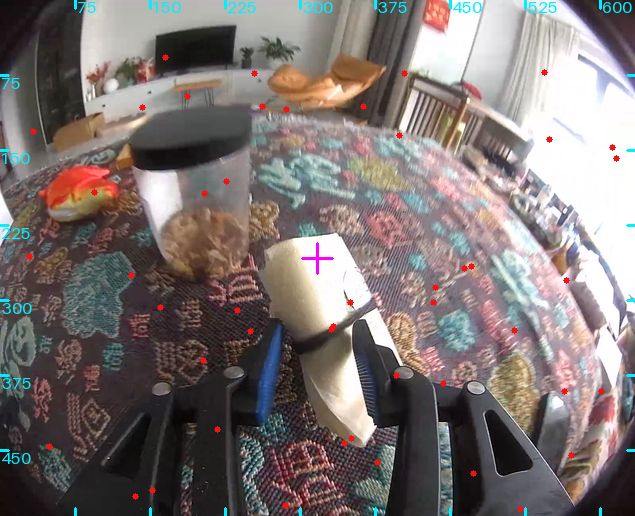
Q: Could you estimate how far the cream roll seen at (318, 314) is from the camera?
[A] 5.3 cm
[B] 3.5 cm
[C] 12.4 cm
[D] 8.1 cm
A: C
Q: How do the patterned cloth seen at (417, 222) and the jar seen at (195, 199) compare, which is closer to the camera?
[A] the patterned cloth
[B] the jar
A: B
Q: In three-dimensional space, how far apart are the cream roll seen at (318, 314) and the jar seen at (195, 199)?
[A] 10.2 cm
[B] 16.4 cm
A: A
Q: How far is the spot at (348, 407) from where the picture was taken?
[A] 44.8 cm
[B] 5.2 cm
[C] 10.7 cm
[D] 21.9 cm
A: C
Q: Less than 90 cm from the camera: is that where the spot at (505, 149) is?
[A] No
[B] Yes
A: A
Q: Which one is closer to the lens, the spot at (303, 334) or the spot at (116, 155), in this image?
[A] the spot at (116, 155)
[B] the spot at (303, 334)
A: B
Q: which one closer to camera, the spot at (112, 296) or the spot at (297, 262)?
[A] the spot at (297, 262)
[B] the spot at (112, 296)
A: A
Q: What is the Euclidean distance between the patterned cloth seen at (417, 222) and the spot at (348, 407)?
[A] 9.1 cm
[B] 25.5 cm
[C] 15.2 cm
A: B
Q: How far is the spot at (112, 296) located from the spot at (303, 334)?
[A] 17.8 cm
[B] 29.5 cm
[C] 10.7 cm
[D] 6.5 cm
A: A
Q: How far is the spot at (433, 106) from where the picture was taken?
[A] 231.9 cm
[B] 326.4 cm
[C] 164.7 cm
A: C
